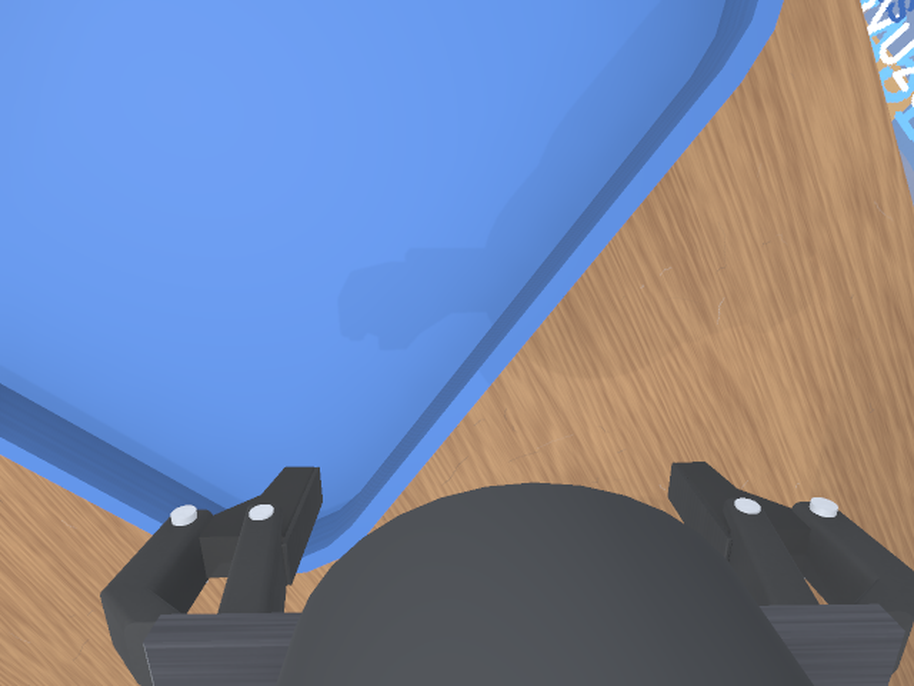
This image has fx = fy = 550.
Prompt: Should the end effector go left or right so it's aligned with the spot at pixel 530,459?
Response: right

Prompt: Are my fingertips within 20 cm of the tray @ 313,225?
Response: yes

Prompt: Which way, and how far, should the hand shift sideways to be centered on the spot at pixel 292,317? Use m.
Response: 0.061 m left

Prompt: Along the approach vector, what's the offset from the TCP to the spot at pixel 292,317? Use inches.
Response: 2.2 in

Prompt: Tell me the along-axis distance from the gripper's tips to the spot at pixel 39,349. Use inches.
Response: 2.3 in

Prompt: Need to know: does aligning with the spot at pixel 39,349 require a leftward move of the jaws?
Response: yes

